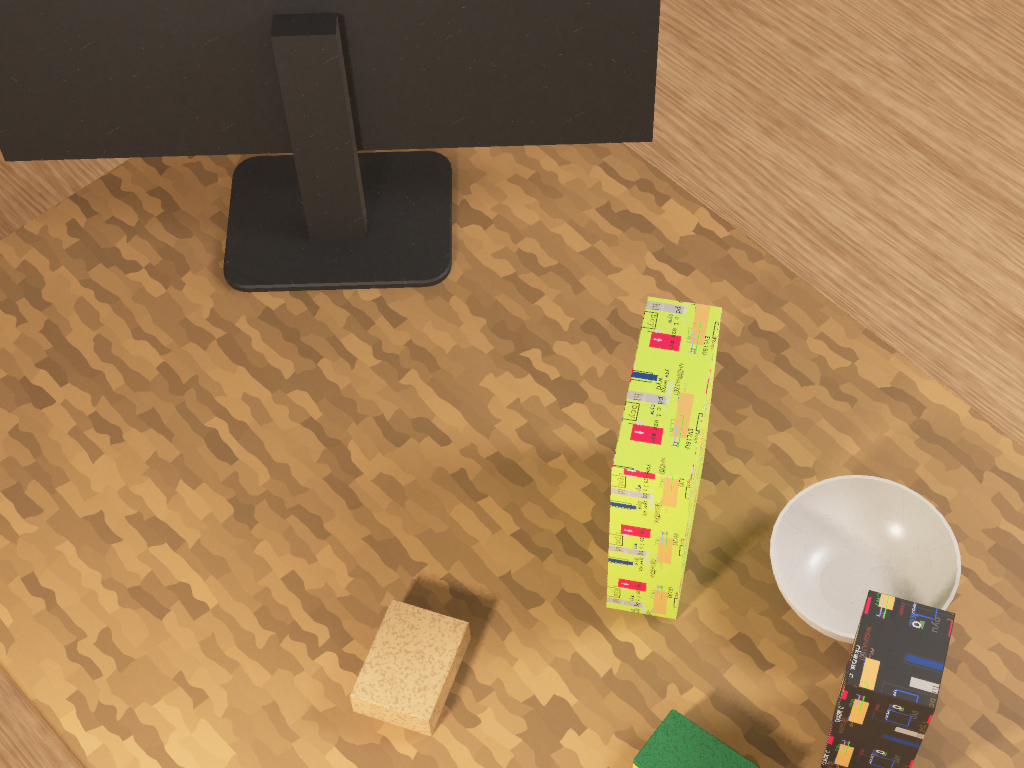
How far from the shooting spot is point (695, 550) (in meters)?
1.488

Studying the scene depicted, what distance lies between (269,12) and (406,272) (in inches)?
11.71

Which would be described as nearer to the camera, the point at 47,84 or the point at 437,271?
the point at 47,84

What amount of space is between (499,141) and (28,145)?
17.17 inches

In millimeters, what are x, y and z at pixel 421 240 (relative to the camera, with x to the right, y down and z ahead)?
(-88, -139, 1680)

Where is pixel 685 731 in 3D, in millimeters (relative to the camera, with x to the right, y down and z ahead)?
(136, 272, 1358)

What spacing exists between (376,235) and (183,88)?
243mm

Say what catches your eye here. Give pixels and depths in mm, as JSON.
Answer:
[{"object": "bowl", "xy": [861, 551], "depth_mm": 1478}, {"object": "monitor", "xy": [325, 109], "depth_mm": 1535}]

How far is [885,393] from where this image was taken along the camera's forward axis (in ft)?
5.168

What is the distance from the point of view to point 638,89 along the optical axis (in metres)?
1.558

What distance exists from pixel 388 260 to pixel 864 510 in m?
0.513

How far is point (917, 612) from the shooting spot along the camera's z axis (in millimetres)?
1276

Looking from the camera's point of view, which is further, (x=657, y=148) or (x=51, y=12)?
(x=657, y=148)

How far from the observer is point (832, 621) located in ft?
4.720

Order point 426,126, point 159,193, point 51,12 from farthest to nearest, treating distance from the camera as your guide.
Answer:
point 159,193, point 426,126, point 51,12

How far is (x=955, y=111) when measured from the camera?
2.609 metres

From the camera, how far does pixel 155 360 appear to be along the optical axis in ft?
5.311

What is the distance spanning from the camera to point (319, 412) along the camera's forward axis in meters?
1.580
